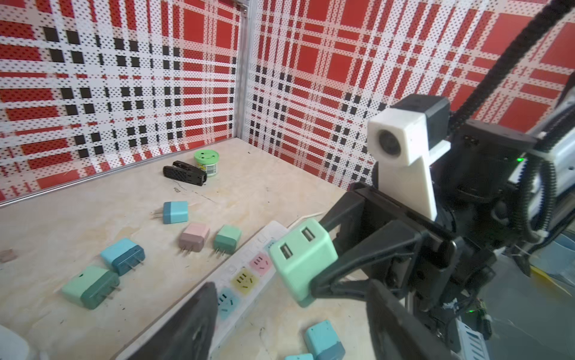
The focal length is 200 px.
Quick one: tapping the power strip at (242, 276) to move it nearer the teal plug at (90, 286). left or right side, as seen in the image?
right
To increase the gap between the power strip and the teal plug at (90, 286) by moving only the power strip, do I sweep it left or right in the image?
right
Leaving out the nearer of the teal-based plug at (302, 254) and the power strip to the camera, is the teal-based plug at (302, 254) the one left?
no
